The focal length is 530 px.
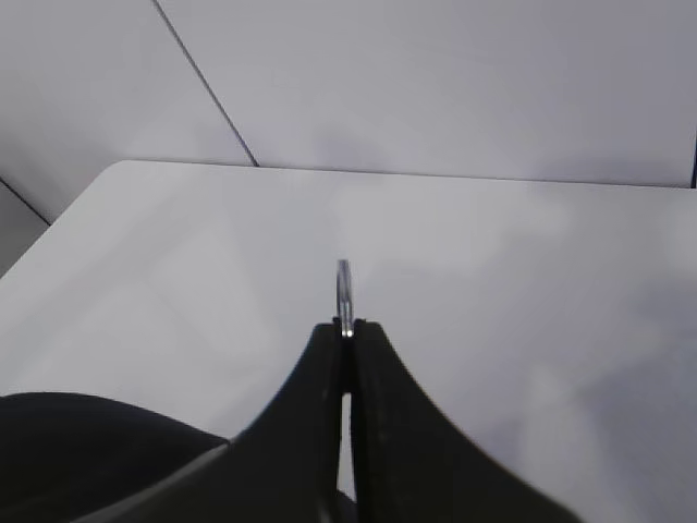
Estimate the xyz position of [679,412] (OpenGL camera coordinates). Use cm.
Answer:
(17.4, -9.1, -28.5)

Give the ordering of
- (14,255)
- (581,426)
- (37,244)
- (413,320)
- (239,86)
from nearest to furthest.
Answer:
(581,426) < (413,320) < (239,86) < (37,244) < (14,255)

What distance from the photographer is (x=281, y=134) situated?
1.751ft

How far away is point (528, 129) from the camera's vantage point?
1.293 feet

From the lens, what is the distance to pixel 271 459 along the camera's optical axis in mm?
69

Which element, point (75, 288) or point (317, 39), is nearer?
point (317, 39)

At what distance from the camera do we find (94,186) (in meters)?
0.70

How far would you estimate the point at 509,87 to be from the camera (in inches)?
14.69

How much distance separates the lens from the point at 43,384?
18.80 inches

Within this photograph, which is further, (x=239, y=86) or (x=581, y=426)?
(x=239, y=86)

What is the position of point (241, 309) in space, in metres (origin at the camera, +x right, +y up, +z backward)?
(-0.094, -0.059, -0.456)

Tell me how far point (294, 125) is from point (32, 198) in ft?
2.59

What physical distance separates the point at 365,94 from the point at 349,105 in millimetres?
23

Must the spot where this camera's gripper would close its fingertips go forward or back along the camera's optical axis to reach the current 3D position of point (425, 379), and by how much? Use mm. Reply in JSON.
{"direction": "forward", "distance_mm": 229}

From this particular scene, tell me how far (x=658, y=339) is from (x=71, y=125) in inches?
28.58

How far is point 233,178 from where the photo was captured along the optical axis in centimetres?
59.4

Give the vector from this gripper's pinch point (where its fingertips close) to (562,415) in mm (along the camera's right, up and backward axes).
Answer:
(121, -73, -184)

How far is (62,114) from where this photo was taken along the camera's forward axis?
28.22 inches

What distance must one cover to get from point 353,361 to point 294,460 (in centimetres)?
3.2

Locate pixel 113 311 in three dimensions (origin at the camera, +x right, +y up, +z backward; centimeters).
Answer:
(-22.8, -6.7, -51.7)

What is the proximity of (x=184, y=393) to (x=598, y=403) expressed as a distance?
0.29 meters

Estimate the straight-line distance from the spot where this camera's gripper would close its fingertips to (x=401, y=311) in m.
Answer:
0.28

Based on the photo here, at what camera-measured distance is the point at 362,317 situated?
1.322ft

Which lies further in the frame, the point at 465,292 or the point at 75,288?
the point at 75,288

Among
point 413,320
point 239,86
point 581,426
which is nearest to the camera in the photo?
point 581,426

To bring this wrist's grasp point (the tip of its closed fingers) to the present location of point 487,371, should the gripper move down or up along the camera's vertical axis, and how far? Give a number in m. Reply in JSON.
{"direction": "down", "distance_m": 0.057}

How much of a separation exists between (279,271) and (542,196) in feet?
0.74
